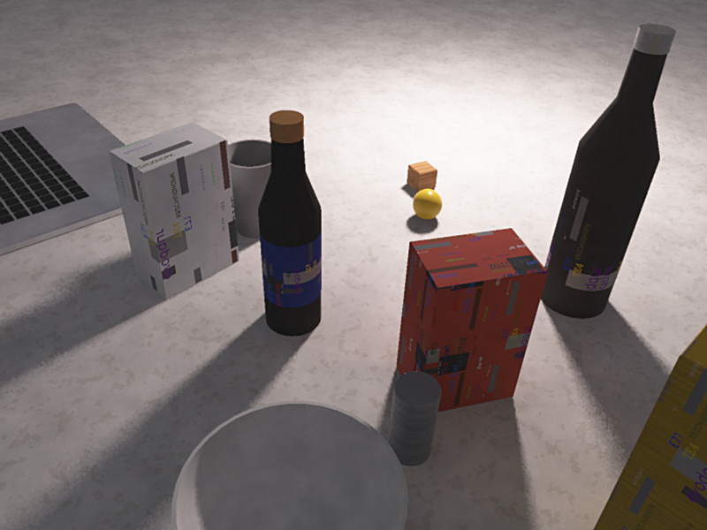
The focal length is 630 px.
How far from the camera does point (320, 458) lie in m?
0.52

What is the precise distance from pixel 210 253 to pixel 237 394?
18.9 centimetres

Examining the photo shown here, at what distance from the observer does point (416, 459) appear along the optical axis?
53.1cm

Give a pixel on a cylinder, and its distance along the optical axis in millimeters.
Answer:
(414, 417), 497 millimeters

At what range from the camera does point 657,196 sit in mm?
908

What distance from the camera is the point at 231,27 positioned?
145.3 cm

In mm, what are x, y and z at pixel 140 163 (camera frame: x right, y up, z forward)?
(-208, 98, 612)

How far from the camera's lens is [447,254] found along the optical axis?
520mm

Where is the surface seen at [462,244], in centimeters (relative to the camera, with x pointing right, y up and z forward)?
(9.2, 1.8, 53.3)

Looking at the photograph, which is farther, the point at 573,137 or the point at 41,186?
the point at 573,137

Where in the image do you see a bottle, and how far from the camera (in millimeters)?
(608,186), 594 millimeters

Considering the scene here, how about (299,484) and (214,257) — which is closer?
(299,484)

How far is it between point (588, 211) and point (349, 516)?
364 millimetres

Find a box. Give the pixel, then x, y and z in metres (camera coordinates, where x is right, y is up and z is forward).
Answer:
[177, 206], at (-0.182, 0.061, 0.648)

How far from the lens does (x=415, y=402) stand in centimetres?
49.2

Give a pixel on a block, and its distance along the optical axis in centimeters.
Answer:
(421, 176), 88.0 centimeters

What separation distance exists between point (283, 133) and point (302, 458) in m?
0.27

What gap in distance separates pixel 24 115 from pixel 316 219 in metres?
0.70

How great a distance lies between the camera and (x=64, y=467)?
20.65 inches

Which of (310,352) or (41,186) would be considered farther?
(41,186)

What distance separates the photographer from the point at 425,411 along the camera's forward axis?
0.49 m
